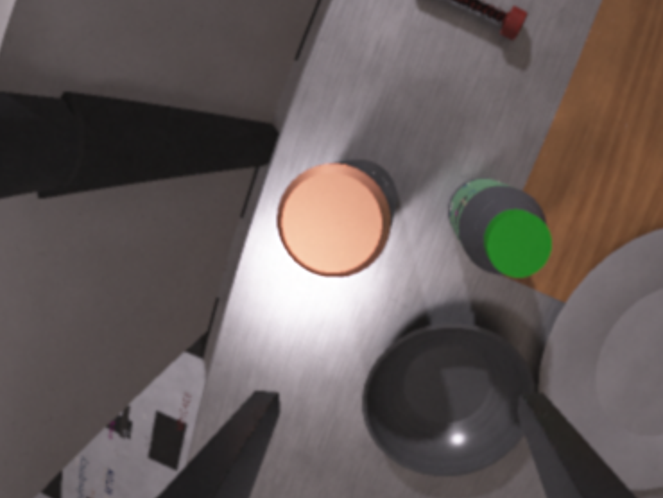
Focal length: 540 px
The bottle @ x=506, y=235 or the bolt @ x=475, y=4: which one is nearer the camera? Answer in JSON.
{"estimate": "bottle"}

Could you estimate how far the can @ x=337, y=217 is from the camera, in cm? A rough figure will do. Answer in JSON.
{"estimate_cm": 24}

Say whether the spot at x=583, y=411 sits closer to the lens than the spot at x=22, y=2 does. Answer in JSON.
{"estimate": false}

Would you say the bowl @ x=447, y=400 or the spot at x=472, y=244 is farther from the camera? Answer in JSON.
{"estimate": "bowl @ x=447, y=400"}

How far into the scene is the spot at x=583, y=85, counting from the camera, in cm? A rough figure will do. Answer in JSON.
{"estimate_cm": 33}

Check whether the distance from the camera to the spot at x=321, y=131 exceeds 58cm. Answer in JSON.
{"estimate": false}

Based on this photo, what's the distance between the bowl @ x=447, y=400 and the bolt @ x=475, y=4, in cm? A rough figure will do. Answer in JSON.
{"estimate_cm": 28}

